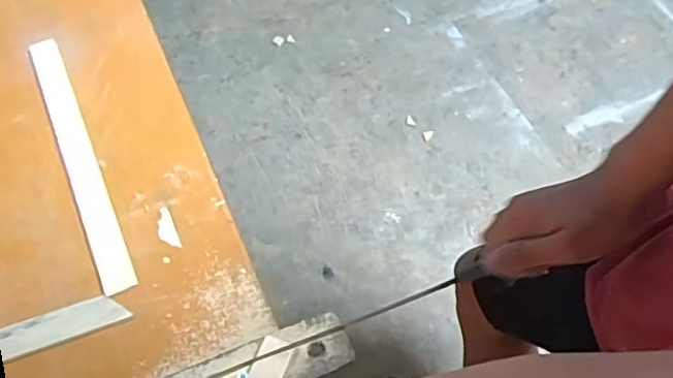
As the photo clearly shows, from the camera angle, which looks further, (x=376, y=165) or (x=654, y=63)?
(x=654, y=63)

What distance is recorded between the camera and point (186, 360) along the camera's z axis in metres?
0.485

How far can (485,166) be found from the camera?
150.7 centimetres

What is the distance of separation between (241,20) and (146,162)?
119.8cm

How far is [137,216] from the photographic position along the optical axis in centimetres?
54.3

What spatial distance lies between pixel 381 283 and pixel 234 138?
1.742ft

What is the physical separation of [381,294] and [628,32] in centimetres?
107.6

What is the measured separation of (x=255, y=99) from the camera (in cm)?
156.4

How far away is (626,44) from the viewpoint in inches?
66.41

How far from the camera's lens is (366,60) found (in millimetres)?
1649

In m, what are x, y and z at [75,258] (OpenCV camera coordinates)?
(-0.230, 0.061, 0.523)

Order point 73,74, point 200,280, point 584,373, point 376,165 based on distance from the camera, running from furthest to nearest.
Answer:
1. point 376,165
2. point 73,74
3. point 200,280
4. point 584,373

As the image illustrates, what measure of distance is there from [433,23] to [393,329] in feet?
2.943

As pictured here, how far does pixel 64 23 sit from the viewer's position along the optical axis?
644mm

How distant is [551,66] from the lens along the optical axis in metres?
1.656

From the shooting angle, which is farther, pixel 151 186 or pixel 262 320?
pixel 151 186

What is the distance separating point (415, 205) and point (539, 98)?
48.7 cm

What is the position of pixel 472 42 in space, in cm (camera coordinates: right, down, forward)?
(38.5, -41.4, 168.1)

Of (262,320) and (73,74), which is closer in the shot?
(262,320)

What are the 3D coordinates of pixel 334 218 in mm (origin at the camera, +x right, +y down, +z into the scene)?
(-4, 70, 1416)

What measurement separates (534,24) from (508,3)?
9.9 cm

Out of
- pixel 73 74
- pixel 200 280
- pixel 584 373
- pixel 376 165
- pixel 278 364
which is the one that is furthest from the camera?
pixel 376 165

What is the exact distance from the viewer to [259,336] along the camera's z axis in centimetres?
49.9
